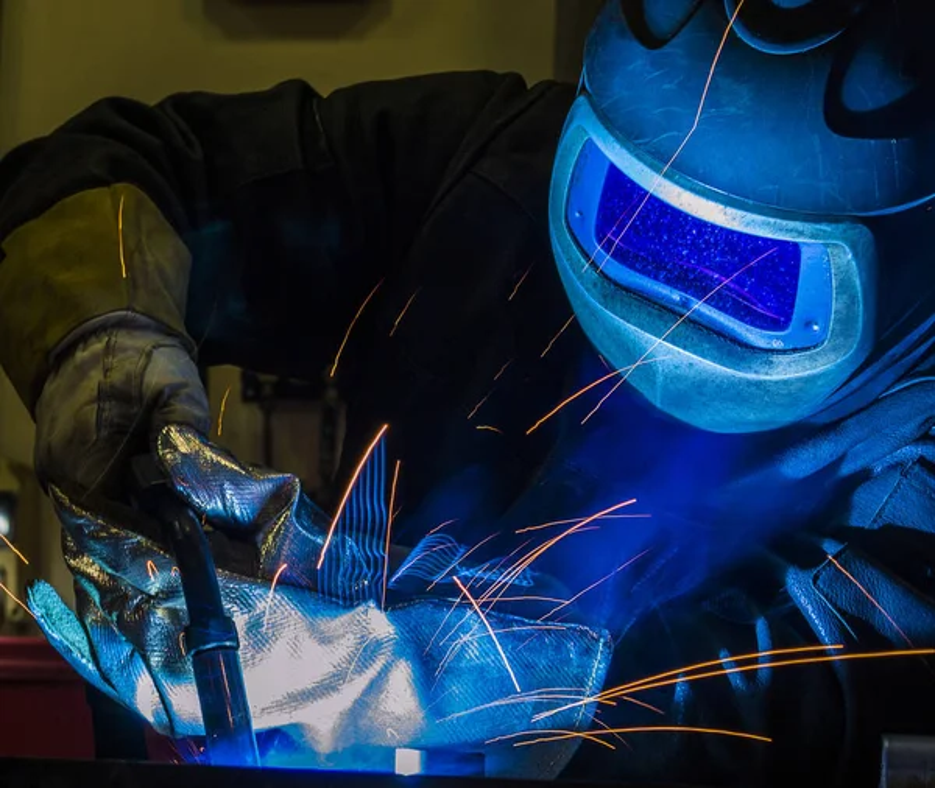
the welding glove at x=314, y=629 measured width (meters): 0.163
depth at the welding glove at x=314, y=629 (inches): 30.7
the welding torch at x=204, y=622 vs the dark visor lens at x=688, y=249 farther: dark visor lens
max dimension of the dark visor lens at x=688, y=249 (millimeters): 134
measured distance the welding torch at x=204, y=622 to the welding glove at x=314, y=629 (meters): 0.079
